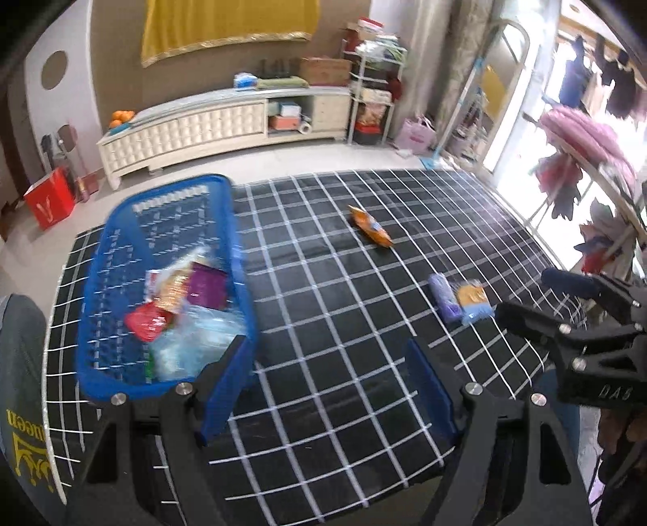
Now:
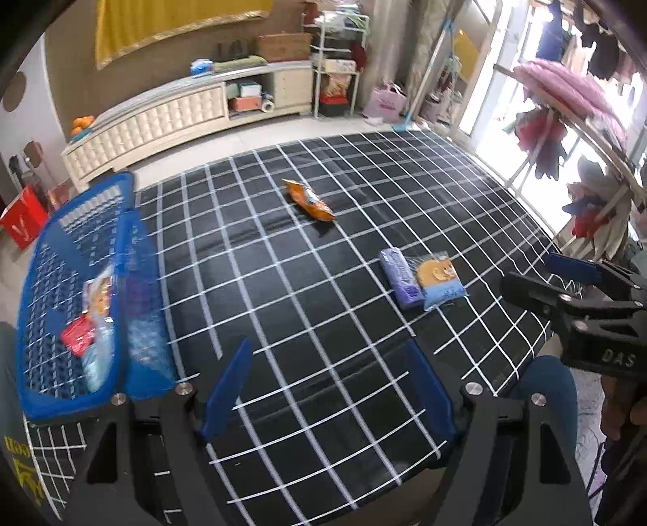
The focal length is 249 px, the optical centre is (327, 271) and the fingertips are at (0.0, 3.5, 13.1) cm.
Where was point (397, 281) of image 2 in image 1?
[443, 299]
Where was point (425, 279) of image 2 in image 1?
[463, 300]
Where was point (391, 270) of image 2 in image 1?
[438, 290]
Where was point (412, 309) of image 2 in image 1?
[453, 323]
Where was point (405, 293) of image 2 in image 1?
[449, 309]
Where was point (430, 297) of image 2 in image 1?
[467, 314]
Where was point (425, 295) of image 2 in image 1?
[463, 313]
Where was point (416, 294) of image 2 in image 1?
[457, 311]
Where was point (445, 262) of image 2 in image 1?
[479, 288]
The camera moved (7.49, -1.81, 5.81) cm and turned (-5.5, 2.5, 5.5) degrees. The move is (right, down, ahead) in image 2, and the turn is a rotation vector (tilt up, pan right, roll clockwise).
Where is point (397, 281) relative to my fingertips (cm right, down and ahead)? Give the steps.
Same point in image 1: (443, 299)
Lens distortion: too large to triangulate
Estimated depth ~ 28.8 cm
Right of the camera ~ 8.4 cm
Down from the camera ~ 1.1 cm
Offset = (right, down, depth) - fingertips = (8.4, 1.1, 28.8) - (0.0, 3.5, 13.1) = (8.4, -2.4, 15.7) cm
Would the fingertips close on that exact spot? no
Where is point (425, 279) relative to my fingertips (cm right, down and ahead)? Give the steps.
Same point in image 1: (463, 300)
Lens distortion: too large to triangulate
Estimated depth ~ 29.2 cm
Right of the camera ~ 12.2 cm
Down from the camera ~ 1.0 cm
Offset = (right, down, depth) - fingertips = (12.2, 1.0, 29.2) - (0.0, 3.5, 13.1) = (12.2, -2.5, 16.1) cm
Would the fingertips close on that exact spot? no
